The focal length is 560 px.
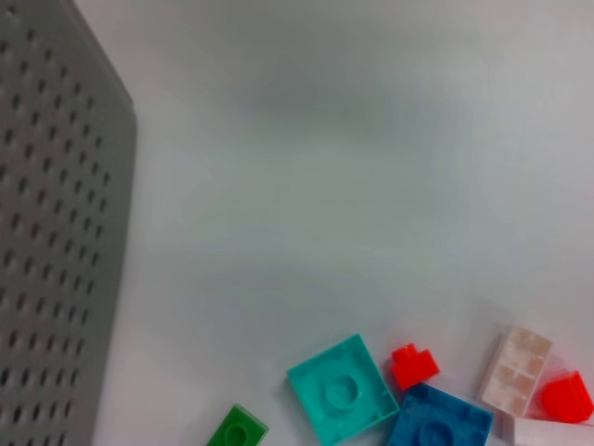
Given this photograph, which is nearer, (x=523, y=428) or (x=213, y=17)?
(x=523, y=428)

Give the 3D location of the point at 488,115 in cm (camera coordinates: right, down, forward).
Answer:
(8.5, -4.7, 24.5)

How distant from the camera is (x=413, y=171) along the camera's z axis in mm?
241

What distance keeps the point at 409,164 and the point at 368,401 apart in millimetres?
99

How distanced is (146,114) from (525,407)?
0.196 metres

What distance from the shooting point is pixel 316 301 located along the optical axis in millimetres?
231

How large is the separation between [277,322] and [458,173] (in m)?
0.099

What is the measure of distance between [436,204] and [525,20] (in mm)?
95

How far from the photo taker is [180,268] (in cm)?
23.8

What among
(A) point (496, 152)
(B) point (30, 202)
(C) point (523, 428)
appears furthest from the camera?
(A) point (496, 152)

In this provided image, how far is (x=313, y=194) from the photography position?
242 mm

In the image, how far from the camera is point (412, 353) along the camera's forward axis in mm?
214

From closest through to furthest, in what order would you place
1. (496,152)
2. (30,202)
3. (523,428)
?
(30,202), (523,428), (496,152)

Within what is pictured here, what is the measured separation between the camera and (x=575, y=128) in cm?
24.1

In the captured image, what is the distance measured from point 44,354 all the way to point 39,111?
72 millimetres

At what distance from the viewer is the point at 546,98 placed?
245 mm

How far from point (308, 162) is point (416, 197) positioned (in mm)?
48

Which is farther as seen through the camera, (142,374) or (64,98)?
(142,374)

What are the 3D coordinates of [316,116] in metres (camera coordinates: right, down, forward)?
(0.012, -0.048, 0.250)

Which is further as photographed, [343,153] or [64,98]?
[343,153]

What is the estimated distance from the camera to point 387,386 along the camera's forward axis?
0.221 metres

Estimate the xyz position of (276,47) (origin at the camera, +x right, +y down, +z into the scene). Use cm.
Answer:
(-0.7, -8.1, 25.9)

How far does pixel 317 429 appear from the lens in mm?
212
